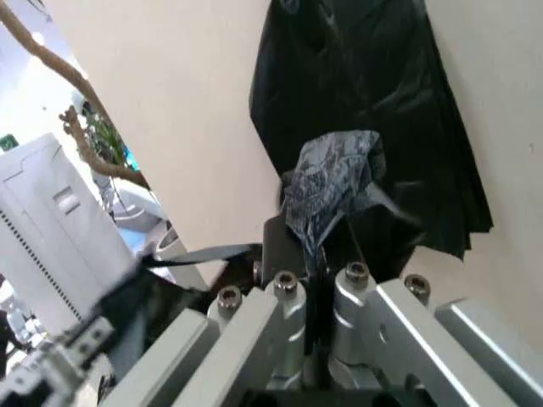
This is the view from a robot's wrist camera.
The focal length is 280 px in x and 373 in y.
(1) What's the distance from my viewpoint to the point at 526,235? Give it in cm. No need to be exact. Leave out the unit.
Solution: 43
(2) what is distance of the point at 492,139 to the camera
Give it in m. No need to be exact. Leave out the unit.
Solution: 0.40
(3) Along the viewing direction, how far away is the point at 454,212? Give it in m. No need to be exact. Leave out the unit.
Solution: 0.38
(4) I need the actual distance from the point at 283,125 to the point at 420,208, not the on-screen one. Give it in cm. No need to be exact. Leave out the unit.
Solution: 24
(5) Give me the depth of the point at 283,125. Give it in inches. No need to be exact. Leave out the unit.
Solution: 19
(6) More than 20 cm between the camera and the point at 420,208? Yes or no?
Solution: Yes
